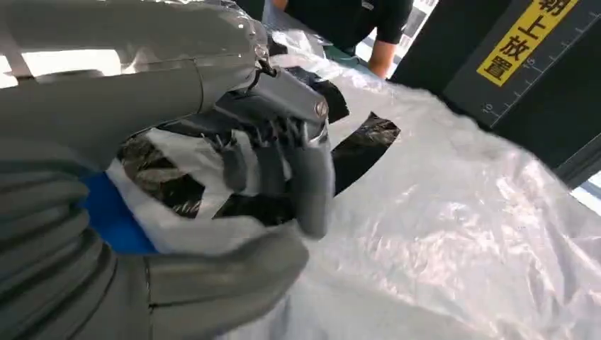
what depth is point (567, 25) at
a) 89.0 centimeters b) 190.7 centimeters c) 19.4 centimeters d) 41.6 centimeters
c
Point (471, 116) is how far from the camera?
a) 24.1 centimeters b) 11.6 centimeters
a
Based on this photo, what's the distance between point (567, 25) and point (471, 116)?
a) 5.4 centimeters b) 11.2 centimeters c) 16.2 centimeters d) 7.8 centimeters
d
